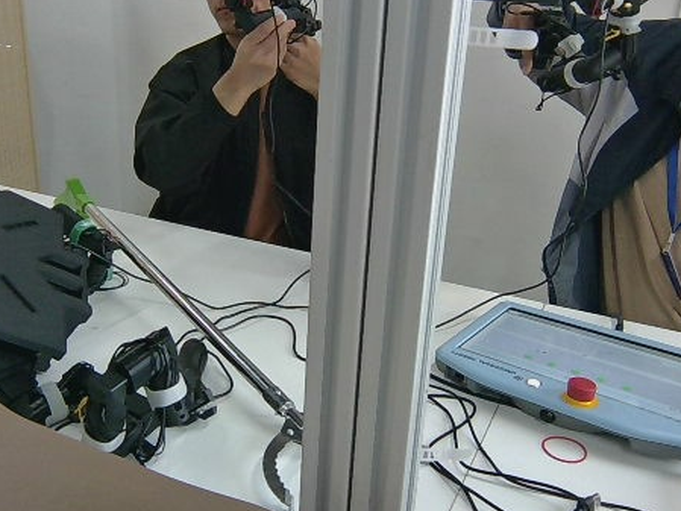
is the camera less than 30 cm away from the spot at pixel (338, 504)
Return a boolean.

False

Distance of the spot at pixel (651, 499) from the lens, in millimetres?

About 668 mm.

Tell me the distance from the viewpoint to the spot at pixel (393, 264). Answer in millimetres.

About 345 mm.

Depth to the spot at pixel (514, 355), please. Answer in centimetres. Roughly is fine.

The spot at pixel (514, 355) sits about 85 cm away.

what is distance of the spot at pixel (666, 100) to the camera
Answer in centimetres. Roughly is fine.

That's 114 cm.

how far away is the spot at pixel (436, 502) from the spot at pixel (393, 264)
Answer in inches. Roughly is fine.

Straight line: 15 in.

